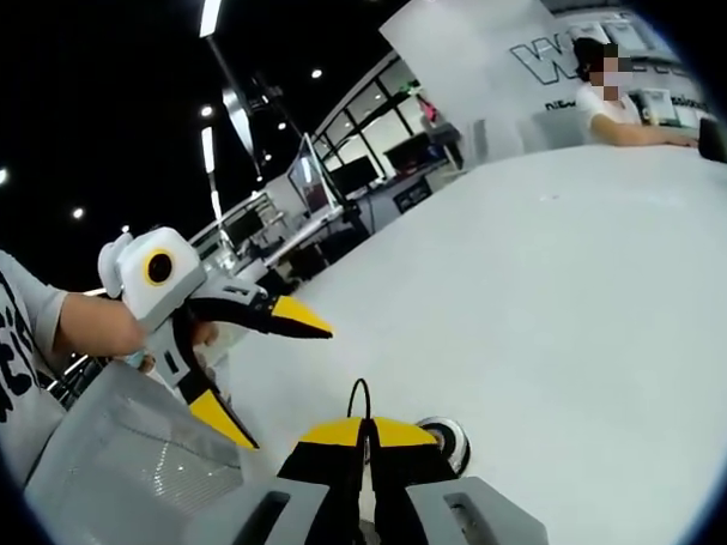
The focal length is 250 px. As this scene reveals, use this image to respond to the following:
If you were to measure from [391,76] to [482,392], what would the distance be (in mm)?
3463

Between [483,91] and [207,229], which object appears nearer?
[483,91]

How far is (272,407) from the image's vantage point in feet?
0.82

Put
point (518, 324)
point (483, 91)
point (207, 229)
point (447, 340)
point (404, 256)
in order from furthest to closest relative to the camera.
point (207, 229), point (483, 91), point (404, 256), point (447, 340), point (518, 324)

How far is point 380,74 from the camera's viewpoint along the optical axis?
2544mm

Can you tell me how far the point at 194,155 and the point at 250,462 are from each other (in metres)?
3.25

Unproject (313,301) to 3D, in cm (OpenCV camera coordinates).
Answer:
(-9.9, 5.6, 49.2)

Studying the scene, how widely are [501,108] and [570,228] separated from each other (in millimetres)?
1822

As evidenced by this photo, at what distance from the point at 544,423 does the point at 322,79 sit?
3532 mm

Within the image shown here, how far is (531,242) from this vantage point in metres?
0.27

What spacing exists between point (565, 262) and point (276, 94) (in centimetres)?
86.5

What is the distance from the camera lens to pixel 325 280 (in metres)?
0.57

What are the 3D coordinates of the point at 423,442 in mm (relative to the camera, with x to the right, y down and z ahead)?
(21, 61, 74)

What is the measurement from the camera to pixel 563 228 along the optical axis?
0.812ft

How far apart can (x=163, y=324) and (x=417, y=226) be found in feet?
1.70

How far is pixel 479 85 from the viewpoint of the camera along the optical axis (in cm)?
141.3

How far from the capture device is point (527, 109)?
1.24 metres

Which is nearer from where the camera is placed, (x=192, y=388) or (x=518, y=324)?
(x=192, y=388)

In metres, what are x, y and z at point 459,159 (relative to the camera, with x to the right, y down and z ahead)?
(0.843, -1.018, 1.993)

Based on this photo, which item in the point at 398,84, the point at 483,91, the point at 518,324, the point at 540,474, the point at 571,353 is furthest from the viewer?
the point at 398,84

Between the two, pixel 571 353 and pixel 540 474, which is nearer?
pixel 540 474

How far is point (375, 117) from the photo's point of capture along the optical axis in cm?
306.1

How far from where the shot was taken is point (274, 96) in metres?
0.63
